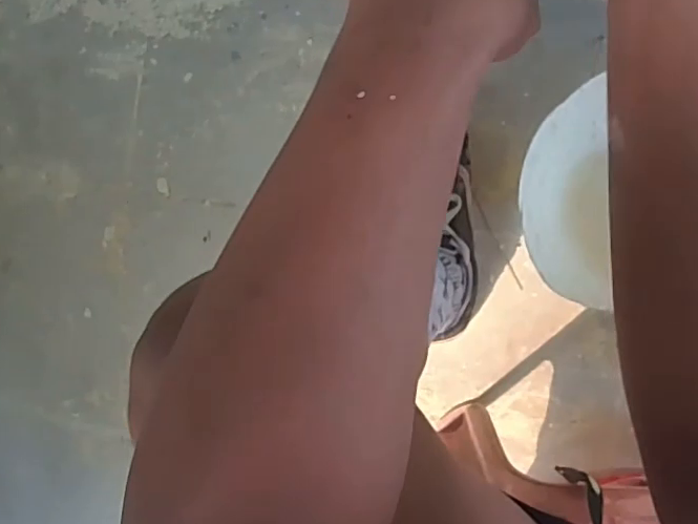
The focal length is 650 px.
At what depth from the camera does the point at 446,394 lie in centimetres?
71.1

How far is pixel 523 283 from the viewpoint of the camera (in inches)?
27.16

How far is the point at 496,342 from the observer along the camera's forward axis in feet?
2.29

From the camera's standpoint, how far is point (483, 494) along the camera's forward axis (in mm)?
343

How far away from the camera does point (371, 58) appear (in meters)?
0.19

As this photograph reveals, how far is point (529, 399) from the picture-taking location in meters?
0.70

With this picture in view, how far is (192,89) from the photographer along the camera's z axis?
0.71m
